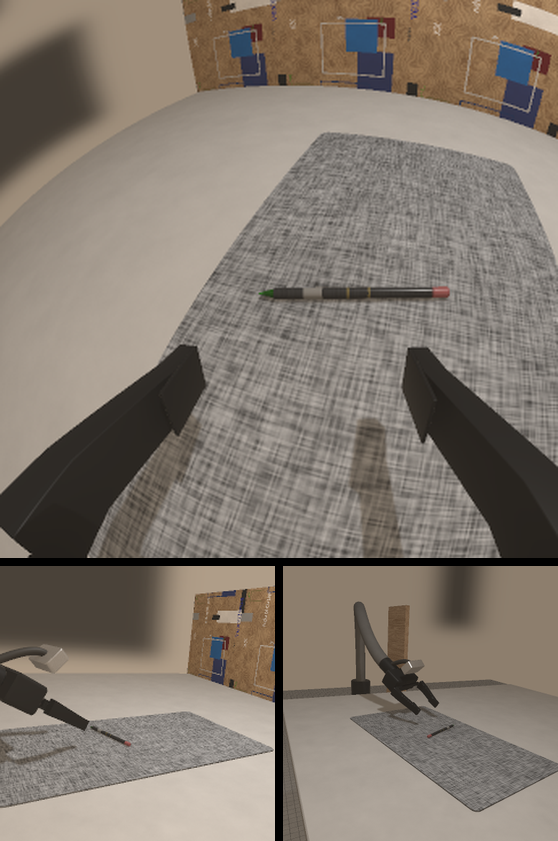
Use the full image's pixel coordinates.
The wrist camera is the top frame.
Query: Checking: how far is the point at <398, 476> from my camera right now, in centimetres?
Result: 11.0 centimetres
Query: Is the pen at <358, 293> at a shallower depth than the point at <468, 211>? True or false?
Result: True
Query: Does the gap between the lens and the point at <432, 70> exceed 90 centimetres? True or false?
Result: False
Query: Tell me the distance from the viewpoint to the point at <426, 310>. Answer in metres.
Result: 0.171 metres
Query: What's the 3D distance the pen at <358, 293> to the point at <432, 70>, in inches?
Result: 25.6 inches
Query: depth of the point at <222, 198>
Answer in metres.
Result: 0.302 metres
